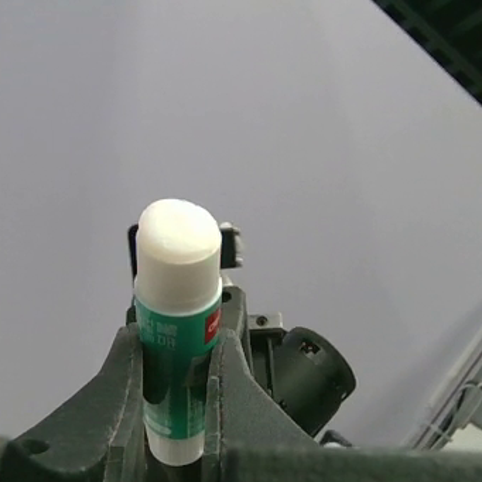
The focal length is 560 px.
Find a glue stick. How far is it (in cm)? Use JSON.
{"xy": [178, 238], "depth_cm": 11.4}
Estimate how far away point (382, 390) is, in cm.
83.1
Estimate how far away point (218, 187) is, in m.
0.771
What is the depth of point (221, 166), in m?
0.769
